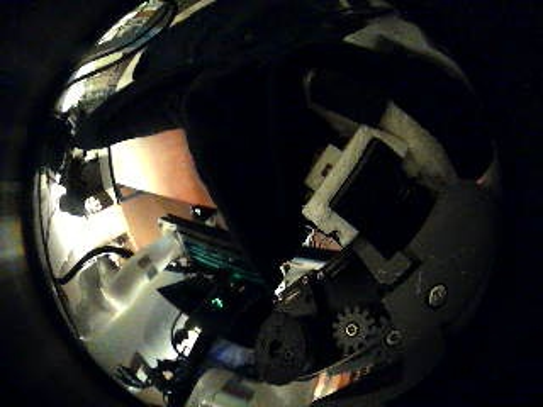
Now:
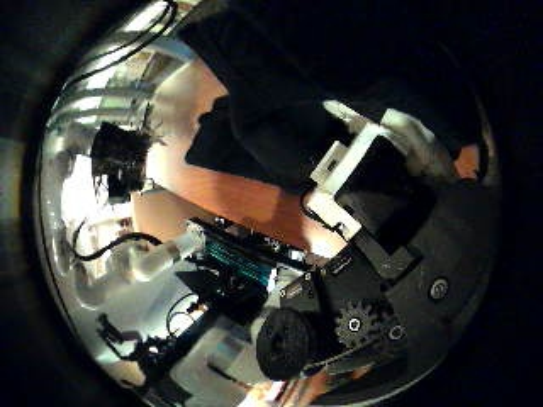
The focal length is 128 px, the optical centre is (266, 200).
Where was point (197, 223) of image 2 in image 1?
[172, 221]
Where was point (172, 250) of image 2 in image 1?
[143, 263]
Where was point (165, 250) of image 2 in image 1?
[136, 264]
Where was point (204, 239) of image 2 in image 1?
[182, 241]
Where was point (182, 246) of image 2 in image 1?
[156, 256]
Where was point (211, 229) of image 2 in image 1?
[186, 226]
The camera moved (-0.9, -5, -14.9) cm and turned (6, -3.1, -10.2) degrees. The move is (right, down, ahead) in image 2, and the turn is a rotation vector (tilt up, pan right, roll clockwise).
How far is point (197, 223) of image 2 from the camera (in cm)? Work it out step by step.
In image 1: (172, 221)
Lens distortion: too large to triangulate
Depth by eye ≈ 54.0 cm
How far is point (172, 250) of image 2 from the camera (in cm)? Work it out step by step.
In image 1: (143, 263)
Lens distortion: too large to triangulate
Depth by eye ≈ 40.7 cm
